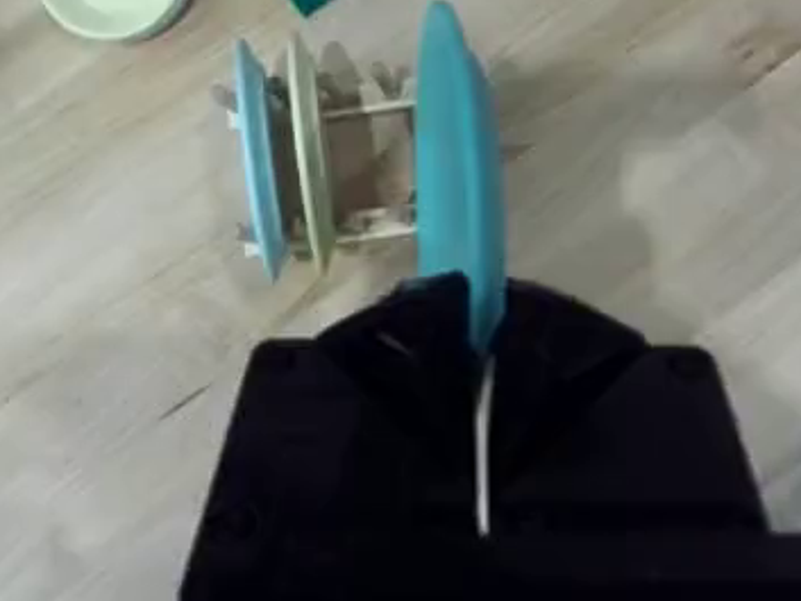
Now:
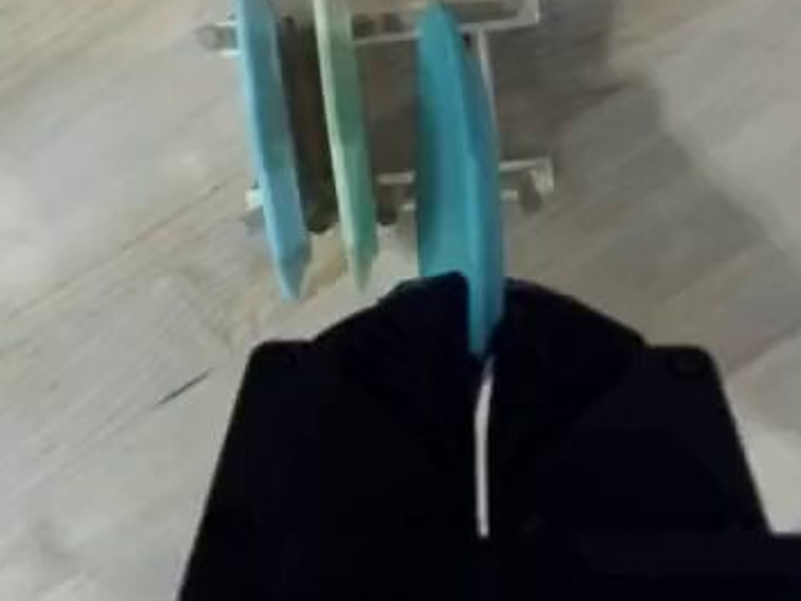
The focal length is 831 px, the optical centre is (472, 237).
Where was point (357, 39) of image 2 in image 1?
[327, 111]
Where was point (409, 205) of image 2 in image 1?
[367, 234]
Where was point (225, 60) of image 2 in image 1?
[231, 130]
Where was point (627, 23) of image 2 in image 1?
[531, 100]
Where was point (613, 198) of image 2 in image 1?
[530, 232]
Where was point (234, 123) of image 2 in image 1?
[237, 182]
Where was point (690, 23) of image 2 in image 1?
[578, 98]
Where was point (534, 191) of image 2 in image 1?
hidden
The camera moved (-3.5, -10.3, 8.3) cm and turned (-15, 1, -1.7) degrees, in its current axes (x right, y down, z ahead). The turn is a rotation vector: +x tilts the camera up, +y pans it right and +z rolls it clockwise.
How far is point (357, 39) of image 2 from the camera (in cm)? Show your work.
In image 1: (327, 111)
Lens distortion: small
Corrected for the turn = (327, 111) rotated by (15, -1, 1.7) degrees = (307, -132)
Shift in y = -132 - 39 = -171 px
Pixels from centre = -132 - 237 = -369 px
Depth = (focal length * move down - pixels from centre * move ahead) / shift = (831 * (-10.3) - (-369) * 8.3) / (-171) = (-8559.3 - (-3062.7)) / (-171) = -5496.6 / (-171) = 32.1 cm
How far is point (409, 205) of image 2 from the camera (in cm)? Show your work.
In image 1: (367, 234)
Lens distortion: small
Corrected for the turn = (367, 234) rotated by (15, -1, 1.7) degrees = (351, 7)
Shift in y = 7 - 205 = -198 px
Pixels from centre = 7 - 237 = -230 px
Depth = (focal length * move down - pixels from centre * move ahead) / shift = (831 * (-10.3) - (-230) * 8.3) / (-198) = (-8559.3 - (-1909)) / (-198) = -6650.3 / (-198) = 33.6 cm
